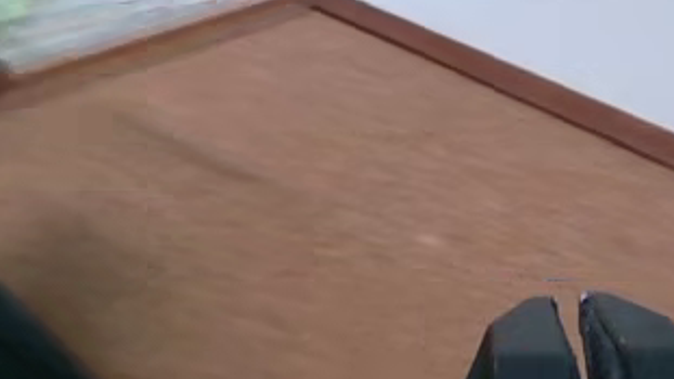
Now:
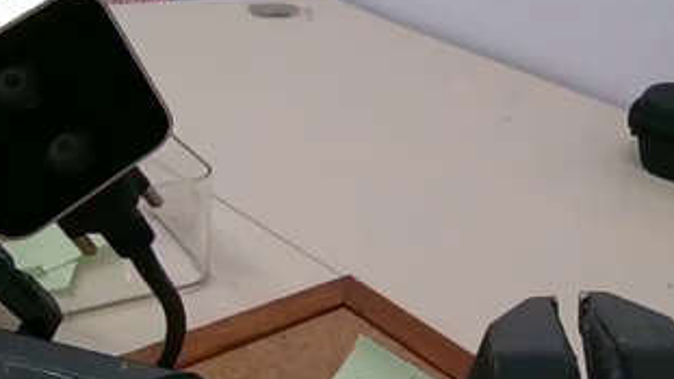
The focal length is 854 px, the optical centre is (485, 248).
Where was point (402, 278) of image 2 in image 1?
out of view
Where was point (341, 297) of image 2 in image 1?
[312, 2]
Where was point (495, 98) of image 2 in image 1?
out of view
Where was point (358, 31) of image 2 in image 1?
out of view
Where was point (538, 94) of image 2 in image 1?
out of view
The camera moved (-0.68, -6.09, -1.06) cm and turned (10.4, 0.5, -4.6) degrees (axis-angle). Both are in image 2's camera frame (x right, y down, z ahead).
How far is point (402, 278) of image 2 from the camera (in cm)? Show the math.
In image 1: out of view, so can't triangulate
Depth by eye ~ 40.3 cm
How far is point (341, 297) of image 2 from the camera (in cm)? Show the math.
In image 1: (312, 2)
Lens distortion: small
With the camera's turn undone = (312, 2) rotated by (-10.4, -0.5, 4.6) degrees = (324, 150)
Shift in y = 150 - 297 = -147 px
Pixels from centre = 150 - 248 = -98 px
Depth = (focal length * move down - pixels from centre * move ahead) / shift = (854 * (-6.09) - (-98) * (-1.06)) / (-147) = (-5200.86 - 103.88) / (-147) = -5304.74 / (-147) = 36.1 cm
